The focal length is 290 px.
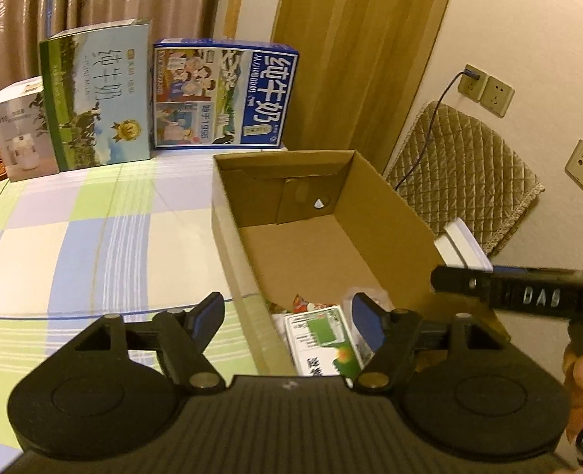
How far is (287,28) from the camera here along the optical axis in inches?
20.12

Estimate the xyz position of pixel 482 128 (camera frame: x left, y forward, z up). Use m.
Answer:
(-0.473, 0.563, 0.263)

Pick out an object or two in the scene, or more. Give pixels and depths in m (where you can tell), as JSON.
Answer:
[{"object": "white box", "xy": [23, 133]}, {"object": "quilted chair cushion", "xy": [463, 167], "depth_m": 0.626}, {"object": "checked tablecloth", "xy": [84, 245], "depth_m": 0.341}, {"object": "green-and-white packet", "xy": [324, 342], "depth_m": 0.238}, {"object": "open cardboard box", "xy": [378, 218], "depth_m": 0.388}]

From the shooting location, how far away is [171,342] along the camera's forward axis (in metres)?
0.076

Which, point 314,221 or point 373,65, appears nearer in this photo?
point 314,221

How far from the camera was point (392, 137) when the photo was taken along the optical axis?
2.881 ft

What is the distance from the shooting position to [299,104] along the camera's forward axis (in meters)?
0.669

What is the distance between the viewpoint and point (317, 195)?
44.3cm

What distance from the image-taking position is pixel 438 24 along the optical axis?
600 mm

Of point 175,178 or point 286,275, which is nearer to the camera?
point 286,275

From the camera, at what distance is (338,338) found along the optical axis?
0.240 m

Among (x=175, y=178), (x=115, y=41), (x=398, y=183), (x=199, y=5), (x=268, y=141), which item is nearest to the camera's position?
(x=115, y=41)

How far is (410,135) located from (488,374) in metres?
0.836

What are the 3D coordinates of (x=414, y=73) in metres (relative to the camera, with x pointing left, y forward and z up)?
(-0.374, 0.715, 0.491)

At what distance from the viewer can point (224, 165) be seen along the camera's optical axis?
0.338 metres

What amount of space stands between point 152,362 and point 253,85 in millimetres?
491

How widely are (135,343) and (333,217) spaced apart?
431mm

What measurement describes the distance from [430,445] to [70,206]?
0.530 meters
